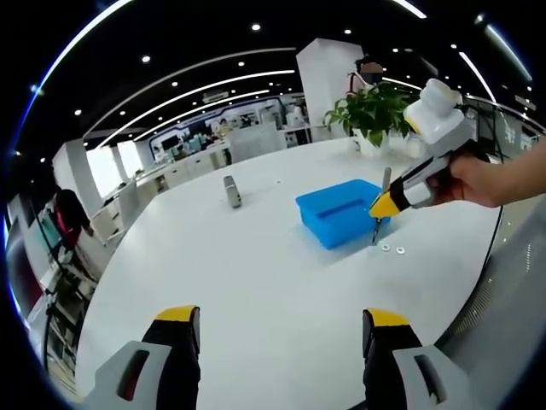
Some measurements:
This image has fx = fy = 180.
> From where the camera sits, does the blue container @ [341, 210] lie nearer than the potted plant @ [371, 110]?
Yes
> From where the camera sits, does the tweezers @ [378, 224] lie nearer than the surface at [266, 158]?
Yes
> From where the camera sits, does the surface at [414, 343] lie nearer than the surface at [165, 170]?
Yes
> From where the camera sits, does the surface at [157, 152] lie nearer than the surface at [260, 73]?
No
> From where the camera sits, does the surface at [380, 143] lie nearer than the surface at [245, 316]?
No
